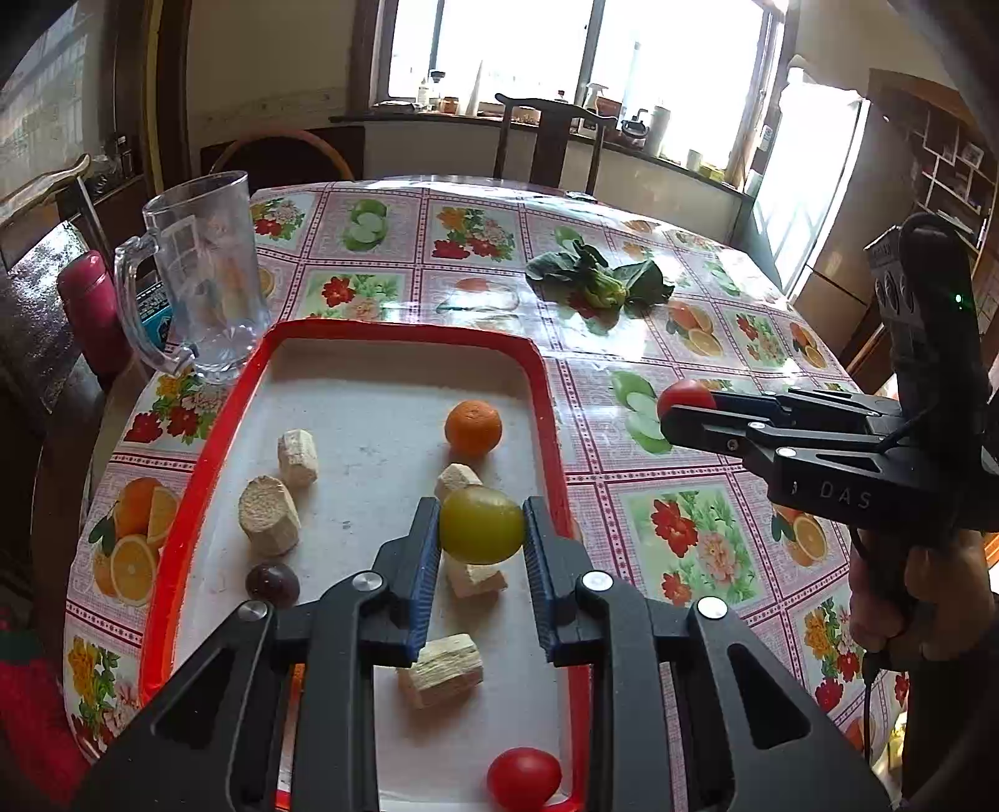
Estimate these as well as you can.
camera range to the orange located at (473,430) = 8.8 in
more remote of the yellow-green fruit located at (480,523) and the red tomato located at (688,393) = the red tomato
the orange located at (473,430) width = 1.3 in
